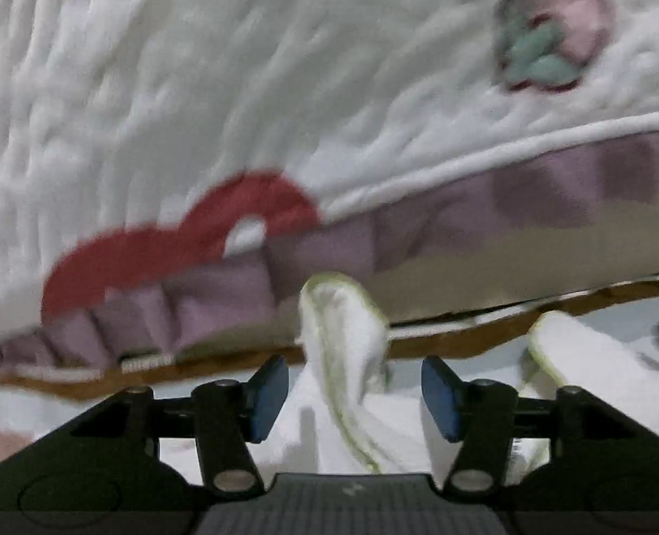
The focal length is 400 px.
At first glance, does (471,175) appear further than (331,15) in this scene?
Yes

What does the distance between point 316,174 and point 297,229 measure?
0.098ft

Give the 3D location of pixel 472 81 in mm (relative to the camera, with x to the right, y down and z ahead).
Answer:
(59, -78, 151)

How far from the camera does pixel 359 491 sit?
58 millimetres

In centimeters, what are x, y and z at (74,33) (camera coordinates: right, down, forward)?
(-10.5, -9.6, 12.3)

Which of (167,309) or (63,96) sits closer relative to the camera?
(63,96)

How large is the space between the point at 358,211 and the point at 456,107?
6.6 cm

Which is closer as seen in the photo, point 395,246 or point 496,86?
point 496,86

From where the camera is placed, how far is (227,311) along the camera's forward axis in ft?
0.737

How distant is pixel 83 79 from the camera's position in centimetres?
13.7

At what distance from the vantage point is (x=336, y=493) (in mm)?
58

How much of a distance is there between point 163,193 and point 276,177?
2.07 inches

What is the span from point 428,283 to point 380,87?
11.9 cm

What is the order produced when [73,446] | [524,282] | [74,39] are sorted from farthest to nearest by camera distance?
[524,282] > [74,39] > [73,446]

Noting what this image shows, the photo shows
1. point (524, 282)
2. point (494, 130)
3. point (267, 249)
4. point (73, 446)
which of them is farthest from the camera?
point (524, 282)

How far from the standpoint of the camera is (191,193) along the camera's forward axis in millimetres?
177

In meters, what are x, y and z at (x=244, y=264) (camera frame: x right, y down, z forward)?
(-0.043, -0.002, 0.205)

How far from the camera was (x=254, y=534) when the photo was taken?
48 mm

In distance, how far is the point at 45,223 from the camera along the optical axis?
174mm

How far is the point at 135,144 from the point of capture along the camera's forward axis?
15.9cm

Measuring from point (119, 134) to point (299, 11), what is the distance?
0.298 ft

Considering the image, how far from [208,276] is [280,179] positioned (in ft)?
0.219

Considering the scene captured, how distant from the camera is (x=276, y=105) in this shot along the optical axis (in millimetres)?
158
